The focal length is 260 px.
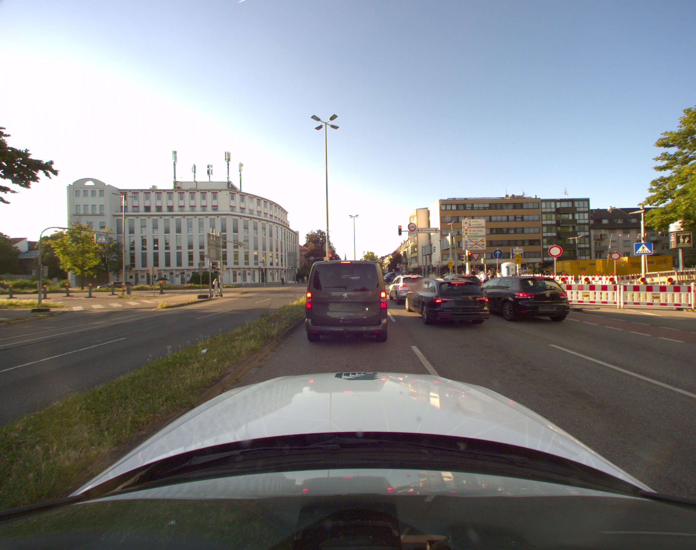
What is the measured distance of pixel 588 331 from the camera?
6.76m

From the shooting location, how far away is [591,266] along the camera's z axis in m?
34.7

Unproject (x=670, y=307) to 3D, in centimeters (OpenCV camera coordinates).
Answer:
(1355, 144, 1111)

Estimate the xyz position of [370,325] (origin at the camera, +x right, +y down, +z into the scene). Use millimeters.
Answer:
(373, 1081, 5527)

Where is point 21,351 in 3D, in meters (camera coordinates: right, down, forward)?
(-7.96, 1.84, 6.26)

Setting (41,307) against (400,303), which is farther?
(41,307)

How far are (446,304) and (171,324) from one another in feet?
30.4

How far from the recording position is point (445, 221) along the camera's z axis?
214ft

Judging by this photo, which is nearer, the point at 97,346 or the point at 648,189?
the point at 97,346

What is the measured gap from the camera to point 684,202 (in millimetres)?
11967

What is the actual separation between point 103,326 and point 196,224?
2177 inches

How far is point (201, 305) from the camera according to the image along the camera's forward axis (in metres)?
16.3

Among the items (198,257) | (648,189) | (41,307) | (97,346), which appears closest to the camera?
(97,346)

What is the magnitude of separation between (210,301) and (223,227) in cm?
4397

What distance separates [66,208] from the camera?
54704mm

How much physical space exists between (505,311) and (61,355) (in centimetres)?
1183

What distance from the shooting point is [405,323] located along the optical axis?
26.9 ft

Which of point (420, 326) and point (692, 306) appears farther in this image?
point (692, 306)

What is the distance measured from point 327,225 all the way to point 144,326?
14536 mm

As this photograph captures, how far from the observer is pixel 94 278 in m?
51.4

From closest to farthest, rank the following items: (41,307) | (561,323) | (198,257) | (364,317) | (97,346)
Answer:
(364,317) → (97,346) → (561,323) → (41,307) → (198,257)

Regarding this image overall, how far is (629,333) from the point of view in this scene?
6.53 meters

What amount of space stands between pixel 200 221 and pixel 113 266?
17704 mm
